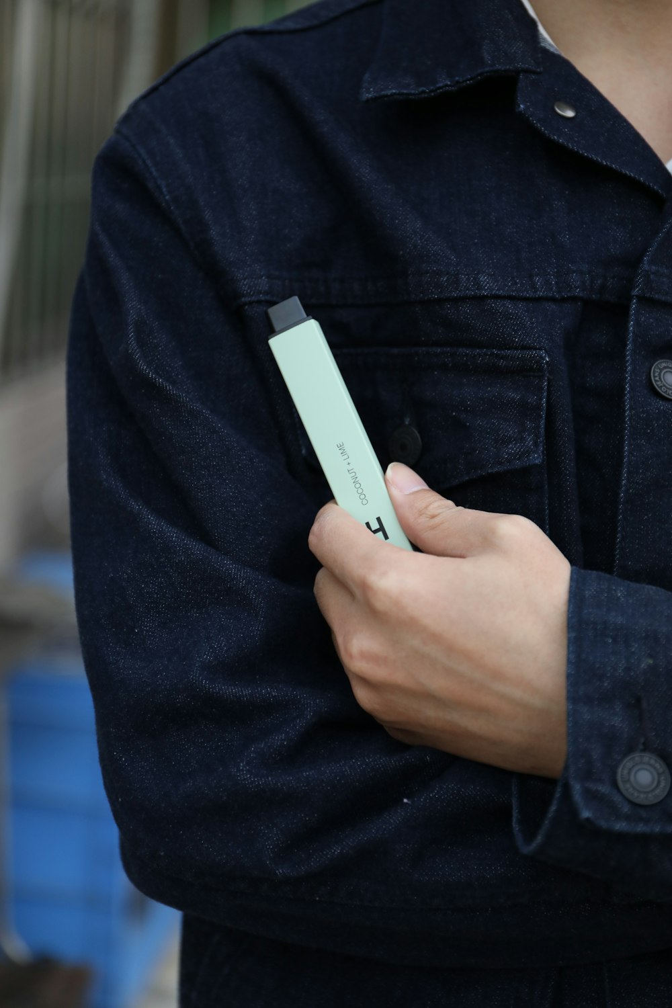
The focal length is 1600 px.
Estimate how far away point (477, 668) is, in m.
0.453
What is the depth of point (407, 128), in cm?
51.9
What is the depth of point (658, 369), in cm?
48.0
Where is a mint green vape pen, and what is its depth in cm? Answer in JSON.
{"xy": [332, 421], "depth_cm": 49.2}
